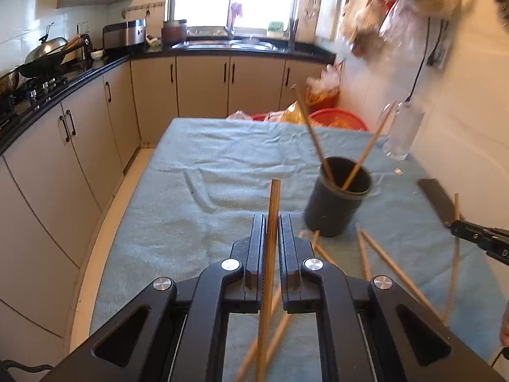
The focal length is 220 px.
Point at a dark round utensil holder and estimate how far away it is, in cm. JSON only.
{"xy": [331, 208], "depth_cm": 29.2}
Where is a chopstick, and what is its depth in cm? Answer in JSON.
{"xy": [377, 135], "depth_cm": 30.5}
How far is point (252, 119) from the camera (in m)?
1.001
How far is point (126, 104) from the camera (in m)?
1.246
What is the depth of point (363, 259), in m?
0.290
